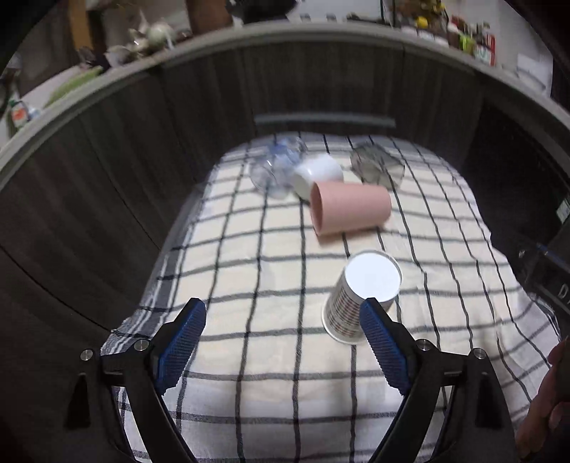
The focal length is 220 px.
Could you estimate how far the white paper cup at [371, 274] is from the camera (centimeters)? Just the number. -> 16.8
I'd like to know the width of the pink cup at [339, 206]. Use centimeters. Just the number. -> 6.4
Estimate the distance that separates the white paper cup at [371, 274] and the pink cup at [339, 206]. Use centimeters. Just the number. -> 12.0
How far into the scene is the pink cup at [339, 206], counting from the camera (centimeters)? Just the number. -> 26.6
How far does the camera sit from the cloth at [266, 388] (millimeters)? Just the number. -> 191
